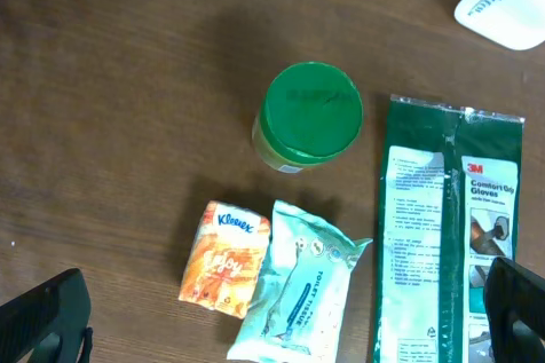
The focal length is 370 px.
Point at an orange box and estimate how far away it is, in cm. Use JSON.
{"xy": [232, 236], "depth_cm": 27.7}
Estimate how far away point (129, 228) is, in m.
0.293
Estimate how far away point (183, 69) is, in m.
0.322
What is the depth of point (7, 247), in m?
0.277
